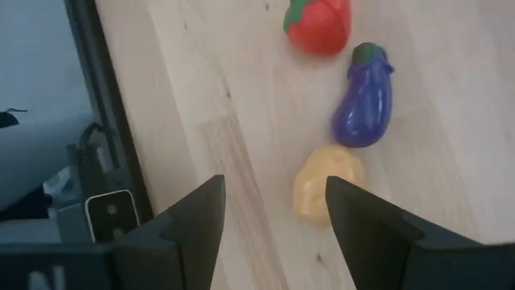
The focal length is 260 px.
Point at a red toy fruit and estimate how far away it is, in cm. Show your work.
Position in the image: (317, 18)
Endpoints: (283, 26), (350, 26)
Apparent span = 350 - 283 = 67 px
Physical span ≈ 4.3 cm
Depth = focal length × physical span / apparent span = 260 × 4.3 / 67 = 16.7 cm
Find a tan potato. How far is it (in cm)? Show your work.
Position in the image: (331, 161)
Endpoints: (297, 214), (351, 154)
Apparent span = √((351 - 297)² + (214 - 154)²) = 81 px
Physical span ≈ 5.2 cm
Depth = focal length × physical span / apparent span = 260 × 5.2 / 81 = 16.7 cm
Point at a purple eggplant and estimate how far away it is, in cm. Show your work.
Position in the image: (362, 116)
Endpoints: (352, 147), (383, 48)
Apparent span = √((383 - 352)² + (147 - 48)²) = 104 px
Physical span ≈ 6.7 cm
Depth = focal length × physical span / apparent span = 260 × 6.7 / 104 = 16.8 cm
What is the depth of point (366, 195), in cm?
8.5
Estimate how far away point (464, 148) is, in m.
0.179
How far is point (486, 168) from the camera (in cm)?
17.7
